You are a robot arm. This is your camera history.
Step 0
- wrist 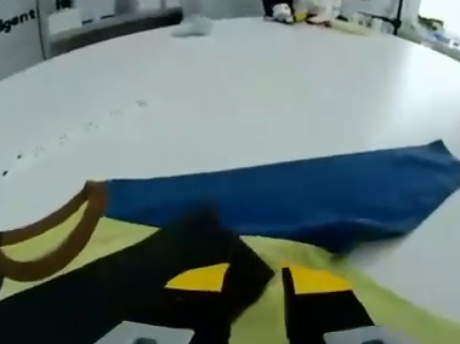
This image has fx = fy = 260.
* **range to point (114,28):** 2014 millimetres
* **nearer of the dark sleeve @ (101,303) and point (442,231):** the dark sleeve @ (101,303)
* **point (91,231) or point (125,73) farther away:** point (125,73)
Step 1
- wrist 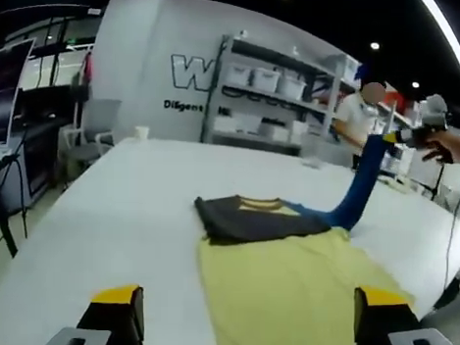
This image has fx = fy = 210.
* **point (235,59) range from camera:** 2561 millimetres
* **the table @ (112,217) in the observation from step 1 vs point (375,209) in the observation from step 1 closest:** the table @ (112,217) in the observation from step 1
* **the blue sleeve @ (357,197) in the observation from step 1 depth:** 438 millimetres
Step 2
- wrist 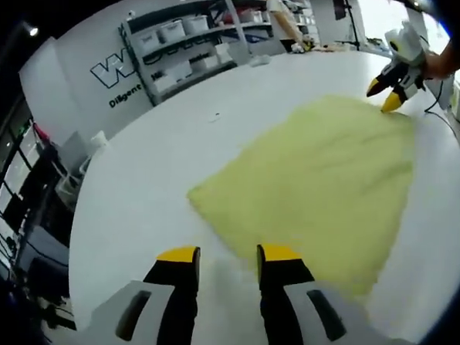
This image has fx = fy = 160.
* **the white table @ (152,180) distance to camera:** 269 millimetres
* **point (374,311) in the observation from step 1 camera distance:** 65 millimetres
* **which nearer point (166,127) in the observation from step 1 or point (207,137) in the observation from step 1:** point (207,137) in the observation from step 1
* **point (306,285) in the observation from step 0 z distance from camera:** 88 millimetres
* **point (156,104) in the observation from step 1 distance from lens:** 2518 millimetres
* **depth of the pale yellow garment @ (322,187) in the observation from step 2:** 156 millimetres
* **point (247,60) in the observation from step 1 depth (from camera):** 2609 millimetres
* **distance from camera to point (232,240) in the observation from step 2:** 149 millimetres
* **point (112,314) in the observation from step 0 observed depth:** 139 millimetres
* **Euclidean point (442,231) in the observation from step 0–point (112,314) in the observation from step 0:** 289 millimetres
